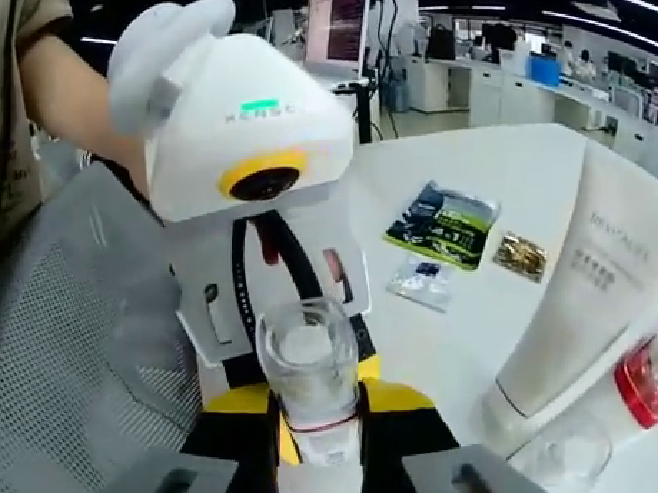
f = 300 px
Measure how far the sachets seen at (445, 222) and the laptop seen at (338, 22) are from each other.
~51.5 cm.

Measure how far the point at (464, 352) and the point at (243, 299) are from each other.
~18.6 cm.

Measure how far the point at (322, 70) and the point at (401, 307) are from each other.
~61.8 cm.

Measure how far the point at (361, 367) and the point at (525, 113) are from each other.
~271.0 cm.

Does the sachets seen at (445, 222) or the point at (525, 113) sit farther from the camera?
The point at (525, 113).

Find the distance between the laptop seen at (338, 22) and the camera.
~53.2 cm.

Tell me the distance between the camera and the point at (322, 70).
~64.1 cm.

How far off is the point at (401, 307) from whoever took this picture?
~26.3 cm.

